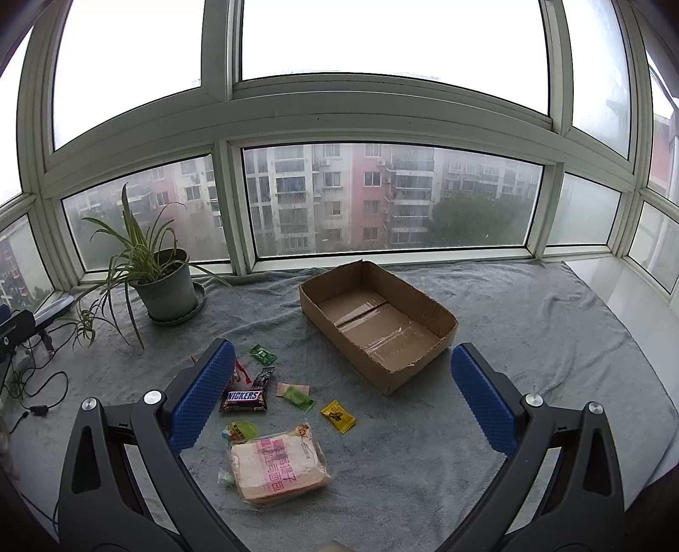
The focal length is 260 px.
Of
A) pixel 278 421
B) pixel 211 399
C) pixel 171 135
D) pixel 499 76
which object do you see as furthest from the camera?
pixel 499 76

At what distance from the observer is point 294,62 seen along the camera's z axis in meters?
0.420

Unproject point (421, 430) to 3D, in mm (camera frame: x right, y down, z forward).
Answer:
(109, 220, 293)

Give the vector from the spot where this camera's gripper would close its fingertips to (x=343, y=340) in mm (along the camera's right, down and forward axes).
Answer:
(3, 72, 254)

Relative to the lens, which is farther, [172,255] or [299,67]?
[172,255]

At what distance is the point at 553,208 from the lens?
583mm

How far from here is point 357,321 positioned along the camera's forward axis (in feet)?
1.577

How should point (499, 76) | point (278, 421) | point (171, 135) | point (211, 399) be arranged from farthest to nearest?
point (499, 76), point (171, 135), point (278, 421), point (211, 399)

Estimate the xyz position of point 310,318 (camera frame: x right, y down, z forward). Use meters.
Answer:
(-0.058, 0.094, 0.486)

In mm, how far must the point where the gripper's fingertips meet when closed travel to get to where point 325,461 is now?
229

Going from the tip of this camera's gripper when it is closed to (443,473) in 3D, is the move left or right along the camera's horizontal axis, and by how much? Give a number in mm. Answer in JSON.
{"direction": "right", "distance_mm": 126}

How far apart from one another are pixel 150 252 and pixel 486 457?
0.656m

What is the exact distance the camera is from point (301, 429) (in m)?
0.270

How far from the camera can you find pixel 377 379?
0.345 metres

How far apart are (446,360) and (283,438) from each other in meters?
0.287

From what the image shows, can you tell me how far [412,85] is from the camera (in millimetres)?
448

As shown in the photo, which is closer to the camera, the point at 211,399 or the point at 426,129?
the point at 211,399

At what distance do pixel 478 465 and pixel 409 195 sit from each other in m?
0.570

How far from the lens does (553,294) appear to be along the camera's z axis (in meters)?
0.527

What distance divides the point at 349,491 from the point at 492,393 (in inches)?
10.58

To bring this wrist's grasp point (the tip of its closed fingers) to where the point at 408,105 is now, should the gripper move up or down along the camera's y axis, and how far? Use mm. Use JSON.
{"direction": "up", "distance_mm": 354}

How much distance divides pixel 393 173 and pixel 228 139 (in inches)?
14.55

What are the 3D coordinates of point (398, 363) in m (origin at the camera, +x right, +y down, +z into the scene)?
(0.091, 0.151, 0.393)

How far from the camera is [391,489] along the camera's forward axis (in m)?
0.223

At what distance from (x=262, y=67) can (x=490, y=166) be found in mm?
604

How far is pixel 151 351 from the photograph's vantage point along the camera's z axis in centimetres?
39.3

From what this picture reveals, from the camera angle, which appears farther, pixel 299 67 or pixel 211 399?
pixel 299 67
